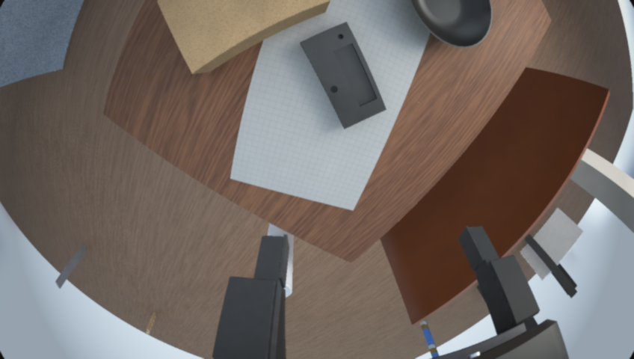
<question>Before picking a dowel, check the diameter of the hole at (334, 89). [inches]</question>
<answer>Around 0.4 in</answer>
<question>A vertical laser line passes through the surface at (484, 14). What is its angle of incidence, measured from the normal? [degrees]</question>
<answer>Around 53 degrees</answer>
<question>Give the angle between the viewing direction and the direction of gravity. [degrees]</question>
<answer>Around 28 degrees</answer>
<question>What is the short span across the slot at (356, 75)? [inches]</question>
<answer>Around 1.3 in</answer>
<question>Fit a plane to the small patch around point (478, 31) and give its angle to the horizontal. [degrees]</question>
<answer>Around 51 degrees</answer>
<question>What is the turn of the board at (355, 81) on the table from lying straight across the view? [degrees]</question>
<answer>Around 63 degrees</answer>
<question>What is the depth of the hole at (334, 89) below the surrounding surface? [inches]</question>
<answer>Around 0.3 in</answer>
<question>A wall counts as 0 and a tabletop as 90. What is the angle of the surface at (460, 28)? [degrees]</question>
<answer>Around 58 degrees</answer>
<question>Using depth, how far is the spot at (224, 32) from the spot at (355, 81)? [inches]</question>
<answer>Around 8.1 in</answer>
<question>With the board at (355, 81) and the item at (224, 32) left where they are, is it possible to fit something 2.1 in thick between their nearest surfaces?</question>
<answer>No</answer>
